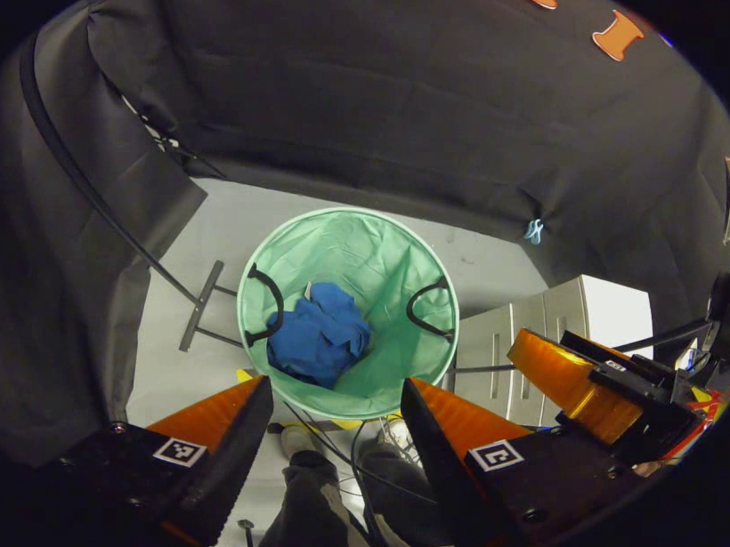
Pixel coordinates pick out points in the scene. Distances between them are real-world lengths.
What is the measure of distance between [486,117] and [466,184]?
312 millimetres

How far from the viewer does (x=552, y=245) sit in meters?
0.942

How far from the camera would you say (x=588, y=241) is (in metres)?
0.793

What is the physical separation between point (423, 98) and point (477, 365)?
2.567ft

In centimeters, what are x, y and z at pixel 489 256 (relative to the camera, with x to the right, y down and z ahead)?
(52.8, -7.7, 112.5)

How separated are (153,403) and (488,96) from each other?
1281 millimetres

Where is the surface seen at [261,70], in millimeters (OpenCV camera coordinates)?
(-213, -495, 431)

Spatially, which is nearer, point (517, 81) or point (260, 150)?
point (517, 81)

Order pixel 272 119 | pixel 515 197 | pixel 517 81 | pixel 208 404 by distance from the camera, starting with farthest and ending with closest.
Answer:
pixel 515 197 → pixel 272 119 → pixel 517 81 → pixel 208 404

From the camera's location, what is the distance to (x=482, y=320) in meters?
0.709

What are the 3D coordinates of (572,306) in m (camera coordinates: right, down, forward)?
(0.408, 0.076, 0.445)

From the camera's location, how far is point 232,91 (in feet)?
1.557

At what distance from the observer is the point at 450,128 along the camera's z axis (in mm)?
654

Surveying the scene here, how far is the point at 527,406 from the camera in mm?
475

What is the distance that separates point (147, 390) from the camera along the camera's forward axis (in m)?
0.577

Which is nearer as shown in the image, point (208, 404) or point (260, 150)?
point (208, 404)

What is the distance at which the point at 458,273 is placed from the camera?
1.052 m

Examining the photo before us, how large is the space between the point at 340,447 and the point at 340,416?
0.420 meters

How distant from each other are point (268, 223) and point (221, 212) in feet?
0.631

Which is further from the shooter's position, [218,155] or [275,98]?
[218,155]

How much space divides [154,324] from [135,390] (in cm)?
25.0

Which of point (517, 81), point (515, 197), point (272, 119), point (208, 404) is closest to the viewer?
point (208, 404)

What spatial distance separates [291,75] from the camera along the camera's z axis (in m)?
0.464
